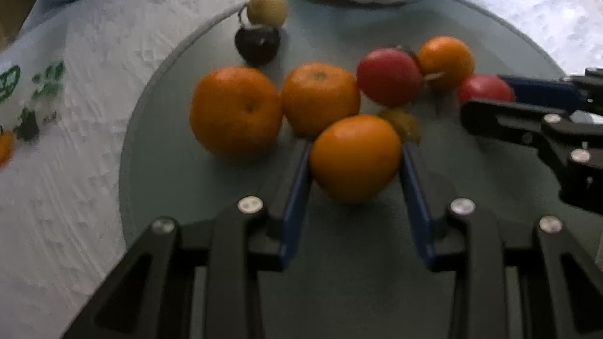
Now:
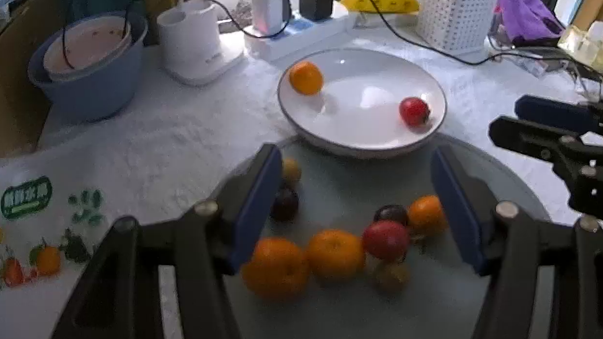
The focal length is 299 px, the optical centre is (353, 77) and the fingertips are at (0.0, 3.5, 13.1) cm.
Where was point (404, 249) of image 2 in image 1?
[413, 89]
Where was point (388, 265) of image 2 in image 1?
[392, 111]
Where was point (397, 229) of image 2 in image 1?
[403, 61]
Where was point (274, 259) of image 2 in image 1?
[227, 83]
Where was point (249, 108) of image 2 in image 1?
out of view
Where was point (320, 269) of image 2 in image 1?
[298, 116]
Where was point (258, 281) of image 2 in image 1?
[205, 119]
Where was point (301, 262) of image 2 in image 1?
[270, 97]
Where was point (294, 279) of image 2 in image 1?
[257, 118]
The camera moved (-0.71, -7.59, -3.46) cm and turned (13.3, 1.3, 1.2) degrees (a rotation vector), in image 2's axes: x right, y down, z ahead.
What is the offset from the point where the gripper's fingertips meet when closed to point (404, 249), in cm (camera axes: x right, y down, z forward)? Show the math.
Same point in image 1: (413, 89)
Lens distortion: too large to triangulate
Depth ≈ 17.5 cm
Right of the camera ≈ 3.4 cm
Down from the camera ≈ 11.6 cm
From the fingertips = (right, down, depth) - fingertips = (3.4, 11.6, 17.5) - (0.0, 3.5, 13.1) = (3.4, 8.1, 4.4) cm
Would the fingertips close on that exact spot? no
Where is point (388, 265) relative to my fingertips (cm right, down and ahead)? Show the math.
Same point in image 1: (392, 111)
Lens distortion: too large to triangulate
Depth ≈ 16.8 cm
Right of the camera ≈ 2.3 cm
Down from the camera ≈ 12.4 cm
From the fingertips = (right, down, depth) - fingertips = (2.3, 12.4, 16.8) - (0.0, 3.5, 13.1) = (2.3, 8.9, 3.7) cm
Would the fingertips close on that exact spot? no
